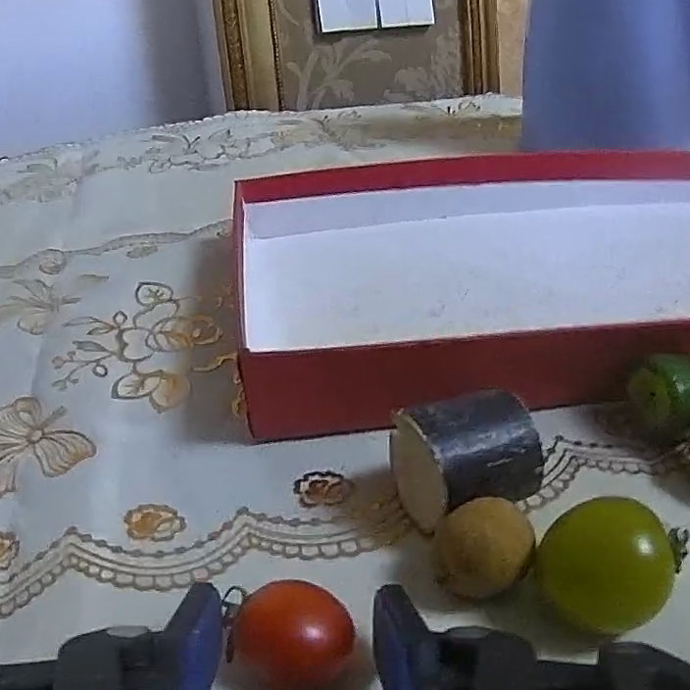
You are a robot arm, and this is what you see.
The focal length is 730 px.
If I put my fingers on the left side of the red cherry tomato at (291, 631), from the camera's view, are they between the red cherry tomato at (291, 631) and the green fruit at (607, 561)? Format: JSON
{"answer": "no"}

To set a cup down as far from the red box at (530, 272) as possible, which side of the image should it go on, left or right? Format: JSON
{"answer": "left"}

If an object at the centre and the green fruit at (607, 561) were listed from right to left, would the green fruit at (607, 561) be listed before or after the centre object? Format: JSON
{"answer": "before"}

